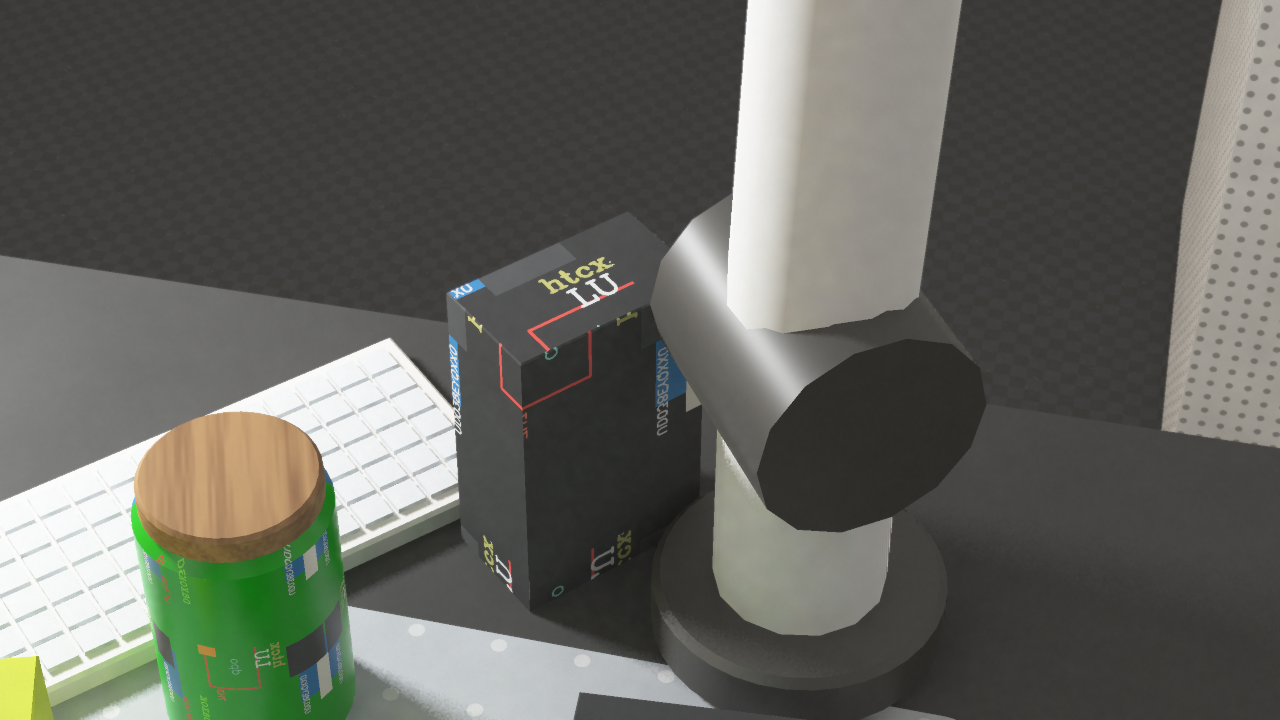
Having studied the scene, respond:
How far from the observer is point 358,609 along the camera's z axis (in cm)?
123.4

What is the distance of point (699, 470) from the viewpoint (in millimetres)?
1252

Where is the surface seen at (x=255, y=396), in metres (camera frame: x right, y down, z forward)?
(-0.203, 0.019, 1.327)

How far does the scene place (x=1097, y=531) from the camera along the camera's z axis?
127.6 cm

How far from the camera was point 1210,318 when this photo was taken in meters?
2.29

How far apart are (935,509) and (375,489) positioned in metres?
0.29

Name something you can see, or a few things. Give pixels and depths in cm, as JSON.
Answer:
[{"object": "box", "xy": [569, 412], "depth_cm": 116.3}]

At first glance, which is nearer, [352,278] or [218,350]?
[218,350]

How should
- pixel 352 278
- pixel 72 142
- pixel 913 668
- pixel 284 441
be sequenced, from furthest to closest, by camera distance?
pixel 72 142 > pixel 352 278 > pixel 913 668 > pixel 284 441

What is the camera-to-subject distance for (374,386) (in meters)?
1.33

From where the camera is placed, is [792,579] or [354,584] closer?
[792,579]

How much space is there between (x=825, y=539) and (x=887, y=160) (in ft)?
0.70

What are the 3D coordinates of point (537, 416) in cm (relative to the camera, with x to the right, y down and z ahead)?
(-4.7, 2.6, 115.0)

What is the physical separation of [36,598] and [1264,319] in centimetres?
137.0

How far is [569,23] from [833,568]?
2126 millimetres

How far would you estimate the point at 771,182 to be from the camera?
3.320 ft

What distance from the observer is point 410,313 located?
2.78m

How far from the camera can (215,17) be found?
3.21 metres
